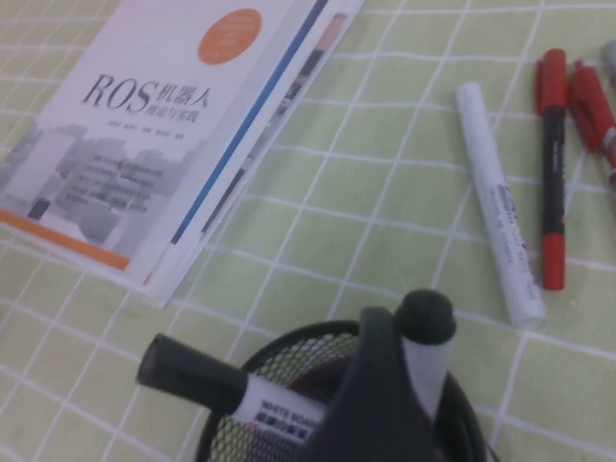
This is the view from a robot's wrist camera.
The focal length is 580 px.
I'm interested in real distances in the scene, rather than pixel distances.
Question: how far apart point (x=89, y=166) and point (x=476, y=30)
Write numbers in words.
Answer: Eleven inches.

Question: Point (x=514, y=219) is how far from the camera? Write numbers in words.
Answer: Eleven inches.

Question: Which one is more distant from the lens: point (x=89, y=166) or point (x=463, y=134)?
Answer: Point (x=89, y=166).

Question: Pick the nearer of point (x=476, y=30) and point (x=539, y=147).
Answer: Point (x=539, y=147).

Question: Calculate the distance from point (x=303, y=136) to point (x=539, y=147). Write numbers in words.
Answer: Six inches.

